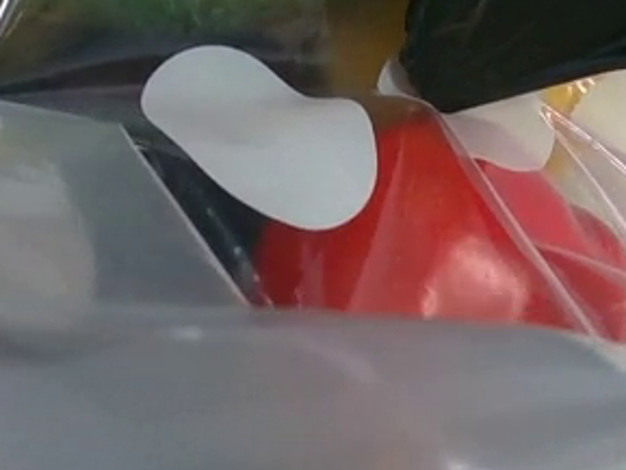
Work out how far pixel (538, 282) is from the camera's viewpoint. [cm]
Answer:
11.4 cm
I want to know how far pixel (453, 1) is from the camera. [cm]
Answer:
10.9 cm
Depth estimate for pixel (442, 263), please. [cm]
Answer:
10.9 cm
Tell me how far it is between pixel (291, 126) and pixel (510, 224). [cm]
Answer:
3.2 cm
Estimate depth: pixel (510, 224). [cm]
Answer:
11.5 cm
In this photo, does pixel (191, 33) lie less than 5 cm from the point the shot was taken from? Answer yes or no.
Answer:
No
